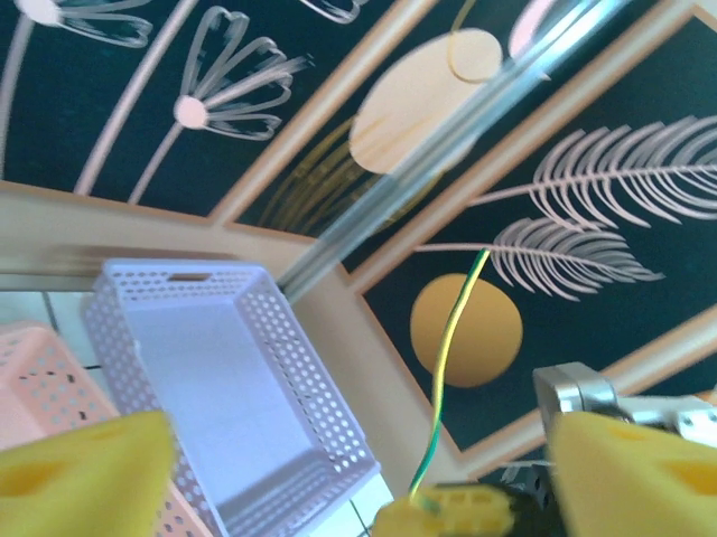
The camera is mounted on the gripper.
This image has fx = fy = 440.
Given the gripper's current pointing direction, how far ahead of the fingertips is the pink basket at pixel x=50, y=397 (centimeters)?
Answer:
22.3 cm
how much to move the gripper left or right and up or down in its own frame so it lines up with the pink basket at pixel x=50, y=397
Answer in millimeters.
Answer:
Left by 269 mm and down by 196 mm
